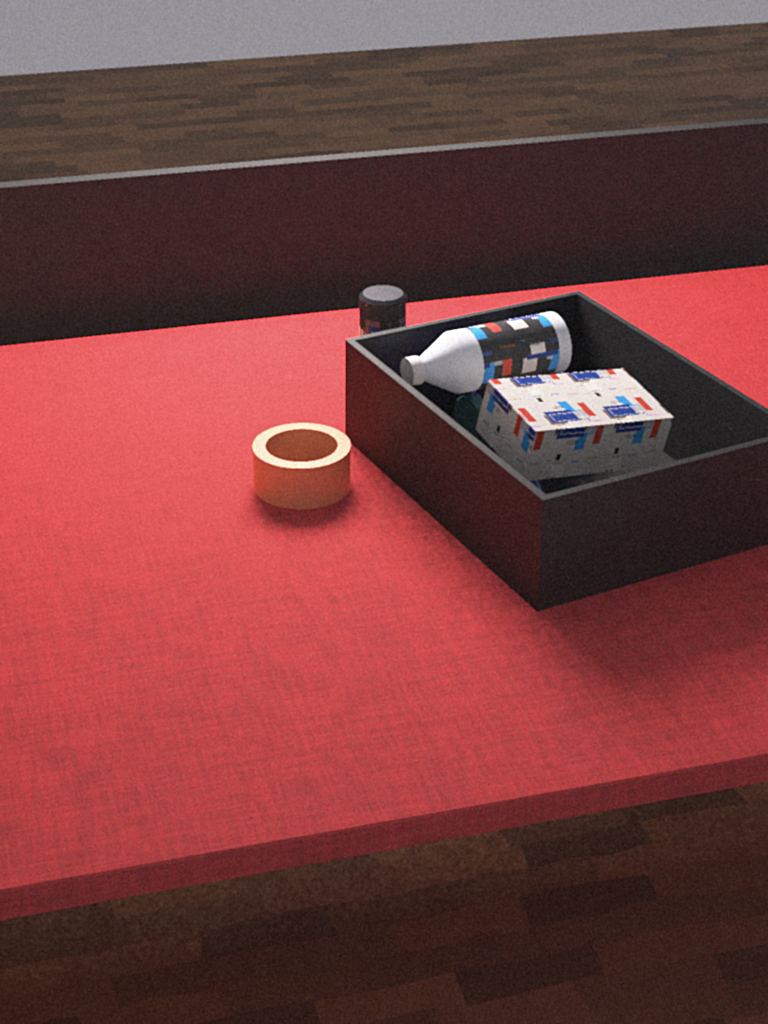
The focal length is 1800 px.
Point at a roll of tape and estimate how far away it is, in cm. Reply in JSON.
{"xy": [302, 466], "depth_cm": 183.2}
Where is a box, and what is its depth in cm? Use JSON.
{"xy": [573, 423], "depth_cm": 174.7}
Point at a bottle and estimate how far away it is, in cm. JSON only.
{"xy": [492, 353], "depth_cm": 188.4}
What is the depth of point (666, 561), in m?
1.737
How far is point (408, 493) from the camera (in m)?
1.878
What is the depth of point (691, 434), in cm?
190.7
